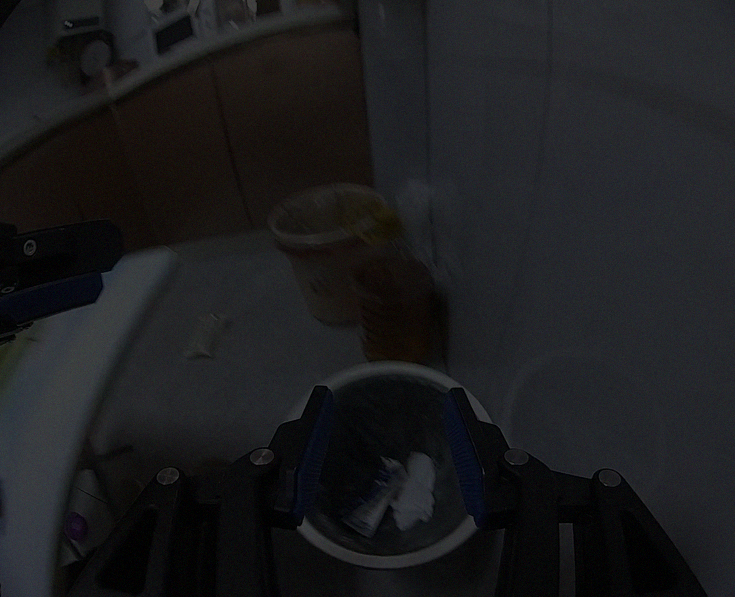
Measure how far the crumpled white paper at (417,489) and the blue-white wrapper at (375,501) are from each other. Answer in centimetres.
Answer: 7 cm
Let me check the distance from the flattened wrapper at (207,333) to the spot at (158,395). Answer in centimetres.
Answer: 24 cm
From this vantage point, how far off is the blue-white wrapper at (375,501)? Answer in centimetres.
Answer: 40 cm
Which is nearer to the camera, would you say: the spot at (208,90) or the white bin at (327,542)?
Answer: The white bin at (327,542)
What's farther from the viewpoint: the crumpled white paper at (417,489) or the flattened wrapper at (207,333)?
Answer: The flattened wrapper
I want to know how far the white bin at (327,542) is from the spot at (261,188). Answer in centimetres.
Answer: 101 cm
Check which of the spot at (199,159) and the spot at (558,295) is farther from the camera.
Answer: The spot at (199,159)
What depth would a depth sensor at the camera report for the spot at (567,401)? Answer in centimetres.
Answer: 17 cm
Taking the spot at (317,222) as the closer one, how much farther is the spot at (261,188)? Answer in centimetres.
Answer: 17 cm
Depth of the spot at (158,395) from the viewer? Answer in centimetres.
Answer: 71 cm
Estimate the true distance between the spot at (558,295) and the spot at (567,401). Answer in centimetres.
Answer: 7 cm
